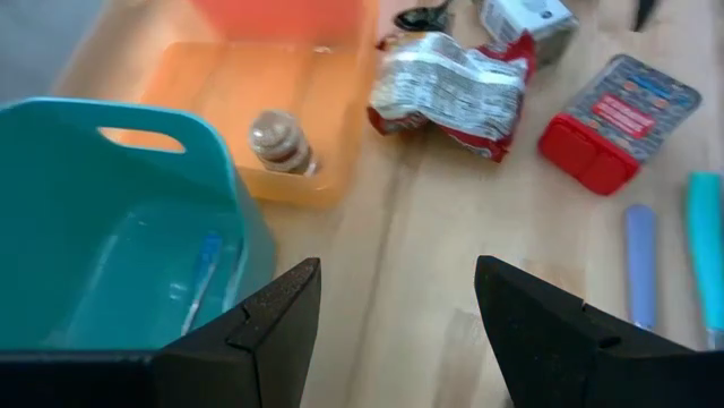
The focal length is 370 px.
[request] what depth is the teal bin @ 101,227 at
[reply] About 30.9 cm
[request] When you look at this photo, can you tell me which of the two, pixel 637,37 or pixel 582,387, is positioned farther away from the camera that took it?
[reply] Pixel 637,37
[request] How far into the scene is pixel 472,179, counting from the camera?
[reply] About 29.5 cm
